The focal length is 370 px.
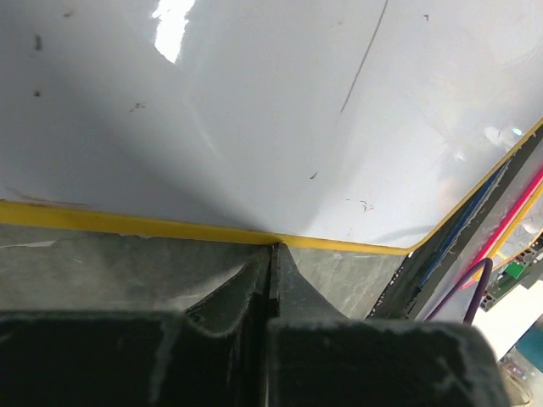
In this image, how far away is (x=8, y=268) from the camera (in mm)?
89

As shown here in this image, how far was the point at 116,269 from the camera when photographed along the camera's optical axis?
0.109m

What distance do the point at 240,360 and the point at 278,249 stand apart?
8.0 cm

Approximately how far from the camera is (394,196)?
18.9 centimetres

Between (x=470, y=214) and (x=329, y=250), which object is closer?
(x=329, y=250)

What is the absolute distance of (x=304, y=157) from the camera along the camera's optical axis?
0.418 ft

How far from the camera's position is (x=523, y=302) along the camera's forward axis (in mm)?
918

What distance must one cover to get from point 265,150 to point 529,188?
38.8cm

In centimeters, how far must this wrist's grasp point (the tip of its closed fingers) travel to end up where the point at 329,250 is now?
4.9

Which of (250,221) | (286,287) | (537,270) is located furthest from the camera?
(537,270)

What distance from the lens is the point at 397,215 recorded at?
0.685 feet

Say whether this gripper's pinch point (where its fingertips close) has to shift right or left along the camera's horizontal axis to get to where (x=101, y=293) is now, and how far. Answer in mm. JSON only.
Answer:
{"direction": "left", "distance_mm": 51}

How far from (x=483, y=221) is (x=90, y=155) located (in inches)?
14.10

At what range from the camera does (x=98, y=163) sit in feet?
0.285

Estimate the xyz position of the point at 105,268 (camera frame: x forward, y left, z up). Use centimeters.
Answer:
(10.6, 4.7, -1.9)

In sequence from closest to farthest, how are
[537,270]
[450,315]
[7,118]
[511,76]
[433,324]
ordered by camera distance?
[433,324], [7,118], [511,76], [450,315], [537,270]

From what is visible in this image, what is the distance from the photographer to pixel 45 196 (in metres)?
0.084

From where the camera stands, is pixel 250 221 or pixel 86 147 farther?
pixel 250 221

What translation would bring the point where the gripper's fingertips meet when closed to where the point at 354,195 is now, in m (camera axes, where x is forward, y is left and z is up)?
(0.015, -0.037, 0.022)

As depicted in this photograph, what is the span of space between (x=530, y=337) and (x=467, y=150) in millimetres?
2946

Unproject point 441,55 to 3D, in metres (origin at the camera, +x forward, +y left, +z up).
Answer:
(0.137, -0.065, 0.057)

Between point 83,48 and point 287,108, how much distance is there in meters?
0.056

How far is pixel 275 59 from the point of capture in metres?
0.096

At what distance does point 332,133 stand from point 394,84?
0.030 m

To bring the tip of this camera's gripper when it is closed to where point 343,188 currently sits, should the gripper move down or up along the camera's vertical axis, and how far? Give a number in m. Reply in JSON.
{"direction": "up", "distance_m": 0.025}

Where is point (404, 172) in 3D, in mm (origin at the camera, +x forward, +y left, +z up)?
(178, -66, 15)

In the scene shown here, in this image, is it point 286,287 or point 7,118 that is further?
point 286,287
